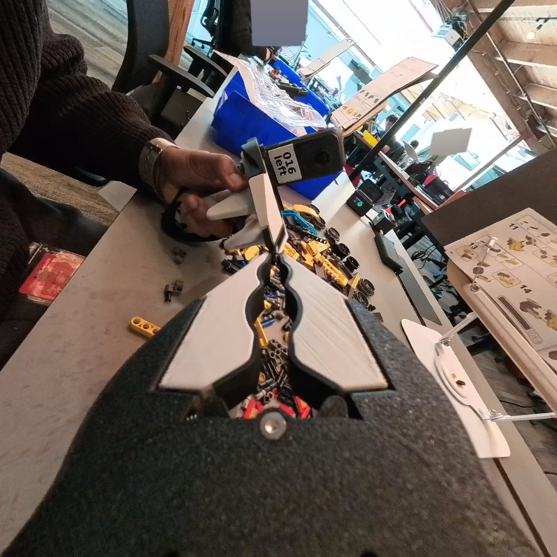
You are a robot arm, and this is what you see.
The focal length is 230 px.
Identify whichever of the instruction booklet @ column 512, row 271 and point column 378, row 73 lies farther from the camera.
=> point column 378, row 73
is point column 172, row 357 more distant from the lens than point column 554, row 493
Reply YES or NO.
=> NO
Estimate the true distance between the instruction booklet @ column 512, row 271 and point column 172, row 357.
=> 45.2 centimeters
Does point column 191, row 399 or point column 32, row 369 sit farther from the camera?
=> point column 32, row 369
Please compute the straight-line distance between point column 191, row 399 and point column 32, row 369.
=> 15.4 centimeters
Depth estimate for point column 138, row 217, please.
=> 25.9 centimeters
